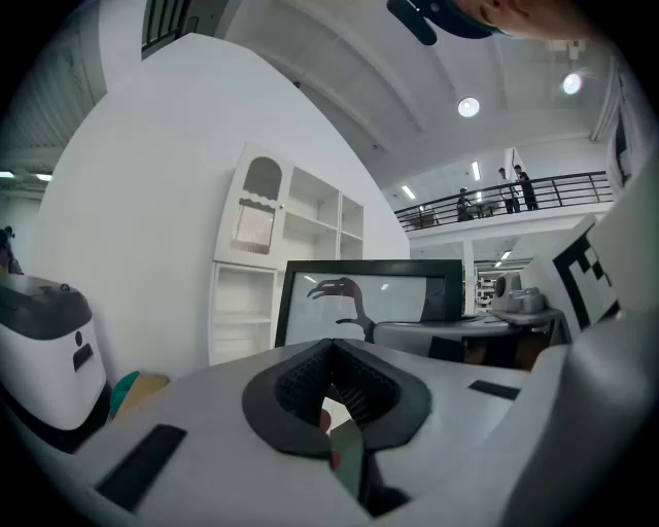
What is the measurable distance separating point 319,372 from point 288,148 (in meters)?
1.522

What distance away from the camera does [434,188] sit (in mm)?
4795

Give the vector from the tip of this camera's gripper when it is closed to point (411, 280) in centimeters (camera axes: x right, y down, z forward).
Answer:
(6.7, -3.7, 2.5)

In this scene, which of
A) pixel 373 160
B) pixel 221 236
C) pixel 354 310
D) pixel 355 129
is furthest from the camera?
pixel 373 160

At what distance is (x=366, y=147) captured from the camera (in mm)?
4595

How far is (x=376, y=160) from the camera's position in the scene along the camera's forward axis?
4977 millimetres

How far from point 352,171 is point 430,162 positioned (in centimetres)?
457.0

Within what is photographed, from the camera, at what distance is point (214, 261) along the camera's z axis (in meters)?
0.568

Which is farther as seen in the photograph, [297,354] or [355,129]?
[355,129]

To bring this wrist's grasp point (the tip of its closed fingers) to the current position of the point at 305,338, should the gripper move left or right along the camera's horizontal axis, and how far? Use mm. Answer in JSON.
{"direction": "left", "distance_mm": 40}

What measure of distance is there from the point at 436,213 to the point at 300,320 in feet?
18.530

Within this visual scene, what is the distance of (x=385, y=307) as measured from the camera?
14.1cm

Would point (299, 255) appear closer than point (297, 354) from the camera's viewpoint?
No

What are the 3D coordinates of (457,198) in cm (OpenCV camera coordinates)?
(405.1, -207.6, 395.7)

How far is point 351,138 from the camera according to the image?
167.84 inches

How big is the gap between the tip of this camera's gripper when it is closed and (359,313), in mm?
50

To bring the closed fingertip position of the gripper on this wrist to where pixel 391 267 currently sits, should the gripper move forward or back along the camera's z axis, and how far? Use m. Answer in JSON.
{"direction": "forward", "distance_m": 0.040}

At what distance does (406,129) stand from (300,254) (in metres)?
5.810

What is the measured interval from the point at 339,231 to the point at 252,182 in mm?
623

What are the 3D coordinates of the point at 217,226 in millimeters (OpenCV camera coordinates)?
(-646, -205, 761)

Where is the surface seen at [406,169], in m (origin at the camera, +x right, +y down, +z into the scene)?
(2.631, -3.287, 4.663)

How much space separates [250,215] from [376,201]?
179.4cm

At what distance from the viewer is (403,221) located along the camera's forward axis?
196.11 inches

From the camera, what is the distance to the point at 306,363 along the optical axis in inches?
3.05

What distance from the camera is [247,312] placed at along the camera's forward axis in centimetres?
79.2

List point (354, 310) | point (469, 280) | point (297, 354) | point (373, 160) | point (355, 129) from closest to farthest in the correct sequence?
point (297, 354)
point (354, 310)
point (469, 280)
point (355, 129)
point (373, 160)

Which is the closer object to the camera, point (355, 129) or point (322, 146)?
point (322, 146)
